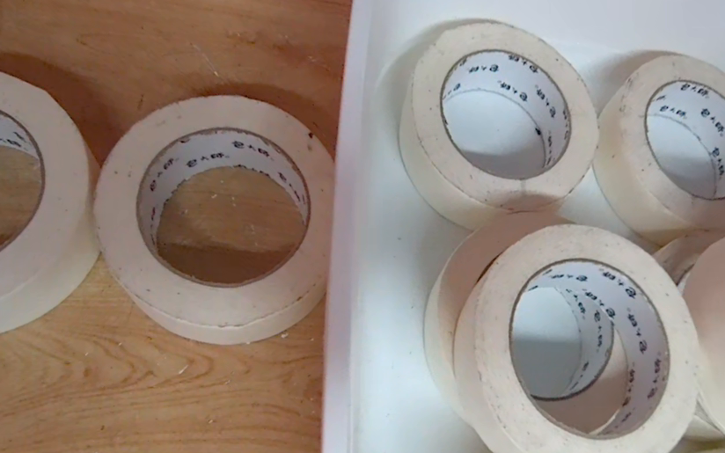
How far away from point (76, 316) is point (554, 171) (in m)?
0.260

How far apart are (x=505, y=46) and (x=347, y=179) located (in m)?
0.160

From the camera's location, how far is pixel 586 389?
286mm

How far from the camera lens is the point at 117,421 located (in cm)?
29.4

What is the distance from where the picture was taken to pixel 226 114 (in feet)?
1.062

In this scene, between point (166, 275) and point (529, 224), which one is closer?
point (166, 275)

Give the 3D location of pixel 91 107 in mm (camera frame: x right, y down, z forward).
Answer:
(-144, -59, 356)

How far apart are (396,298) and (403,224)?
4.2 centimetres

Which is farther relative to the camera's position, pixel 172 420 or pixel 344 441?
pixel 172 420

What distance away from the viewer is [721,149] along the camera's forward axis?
37.8 cm

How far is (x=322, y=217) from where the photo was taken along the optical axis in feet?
1.006

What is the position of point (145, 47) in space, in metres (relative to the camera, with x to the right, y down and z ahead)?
(-0.121, -0.095, 0.375)

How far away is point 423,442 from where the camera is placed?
0.299 m

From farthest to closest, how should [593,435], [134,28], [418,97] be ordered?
[134,28], [418,97], [593,435]

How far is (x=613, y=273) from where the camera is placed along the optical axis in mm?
275

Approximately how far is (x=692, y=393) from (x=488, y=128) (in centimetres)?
19.5

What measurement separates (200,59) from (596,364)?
281mm

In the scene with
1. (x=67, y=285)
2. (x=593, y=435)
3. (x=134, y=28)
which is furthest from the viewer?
(x=134, y=28)

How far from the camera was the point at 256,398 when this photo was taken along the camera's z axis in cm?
30.4

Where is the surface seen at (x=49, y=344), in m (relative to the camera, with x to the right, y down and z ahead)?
(-0.147, 0.055, 0.305)

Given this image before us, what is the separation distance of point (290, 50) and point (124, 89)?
97 millimetres

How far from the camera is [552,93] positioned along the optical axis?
354 millimetres

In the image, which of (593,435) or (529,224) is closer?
(593,435)
